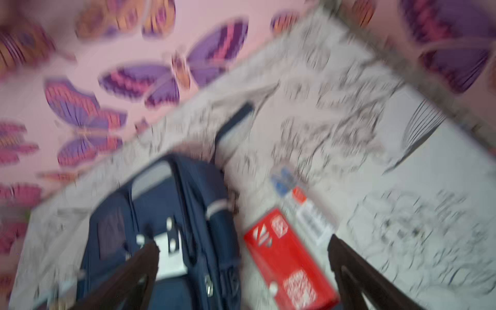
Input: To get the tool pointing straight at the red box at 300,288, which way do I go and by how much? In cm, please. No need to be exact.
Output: 8 to the right and 18 down
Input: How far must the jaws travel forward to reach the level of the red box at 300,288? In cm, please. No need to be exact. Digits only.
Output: 8
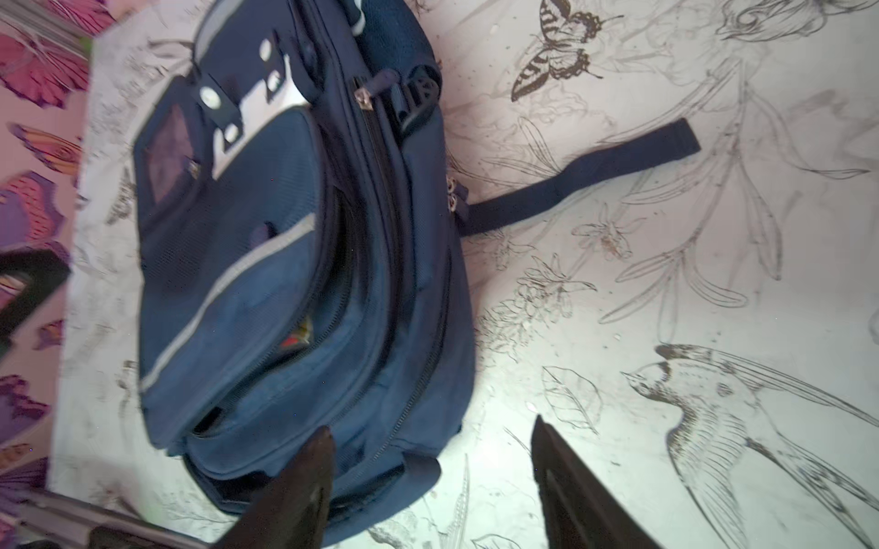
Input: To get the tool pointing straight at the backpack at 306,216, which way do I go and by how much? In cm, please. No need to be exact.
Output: 7 to the left and 4 up
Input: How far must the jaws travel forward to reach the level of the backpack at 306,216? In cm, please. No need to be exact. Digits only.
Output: 10
